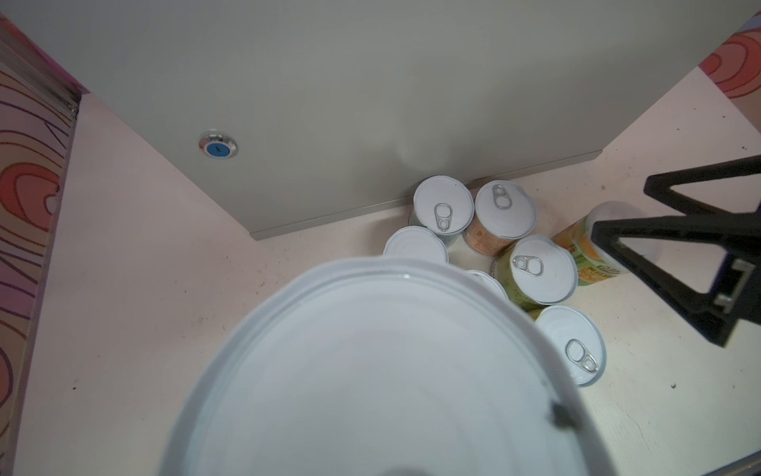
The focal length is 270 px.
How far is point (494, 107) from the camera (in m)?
0.260
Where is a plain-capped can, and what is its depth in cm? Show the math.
Pixel: (442, 202)
Edge pixels: (414, 192), (470, 222)
Apparent span = sqrt((470 - 414)**2 + (222 - 192)**2) = 64 px
Real span ~ 7.5 cm
Distance = focal length * real span / apparent span = 270 * 7.5 / 64 = 31.6 cm
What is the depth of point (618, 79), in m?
0.273
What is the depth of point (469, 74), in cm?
21.9
